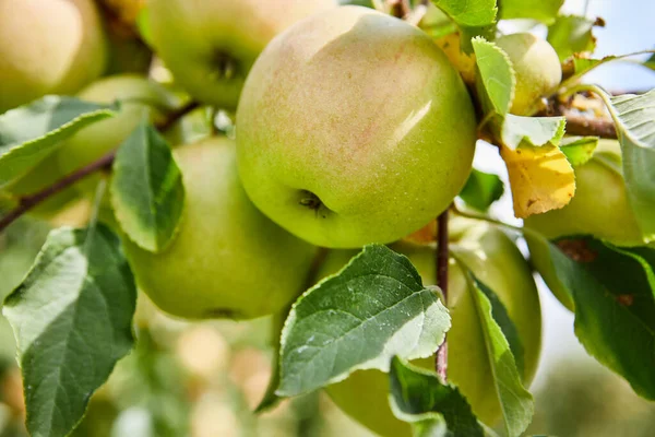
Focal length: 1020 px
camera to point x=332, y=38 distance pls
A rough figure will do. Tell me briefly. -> The distance from the camera to point x=332, y=38 is 0.35 m.
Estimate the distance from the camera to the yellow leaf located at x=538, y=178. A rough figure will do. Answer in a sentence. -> The distance from the camera to the yellow leaf located at x=538, y=178 is 0.34 m.
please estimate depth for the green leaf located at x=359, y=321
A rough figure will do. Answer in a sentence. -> The green leaf located at x=359, y=321 lies at roughly 0.30 m from the camera.
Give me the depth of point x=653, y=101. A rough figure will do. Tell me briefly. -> The z-distance from the camera to point x=653, y=101 is 0.33 m.
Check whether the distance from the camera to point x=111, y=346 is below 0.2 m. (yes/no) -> No.
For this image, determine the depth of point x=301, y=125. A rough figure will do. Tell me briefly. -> In camera coordinates, point x=301, y=125 has a depth of 0.34 m.
